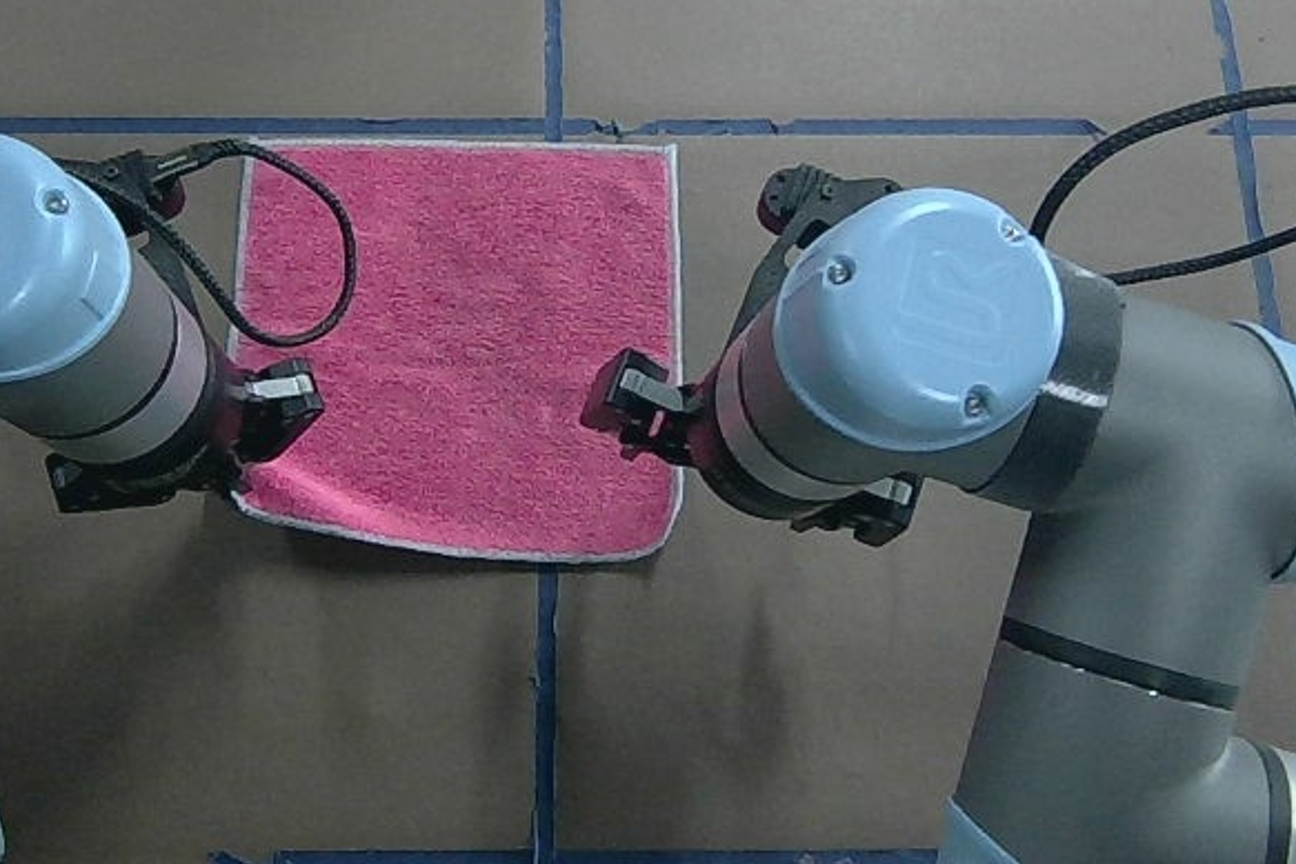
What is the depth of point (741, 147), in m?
0.894
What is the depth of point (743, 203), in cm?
88.4
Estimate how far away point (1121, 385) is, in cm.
46.9
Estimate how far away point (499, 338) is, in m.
0.846
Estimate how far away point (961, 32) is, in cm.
92.6
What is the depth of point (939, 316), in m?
0.447
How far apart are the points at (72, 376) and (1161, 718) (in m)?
0.359
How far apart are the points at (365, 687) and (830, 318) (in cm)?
42.8
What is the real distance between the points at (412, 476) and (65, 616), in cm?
18.9
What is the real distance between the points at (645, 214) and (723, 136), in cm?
6.8
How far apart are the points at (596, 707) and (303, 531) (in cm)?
17.6
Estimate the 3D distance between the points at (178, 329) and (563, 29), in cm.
41.2
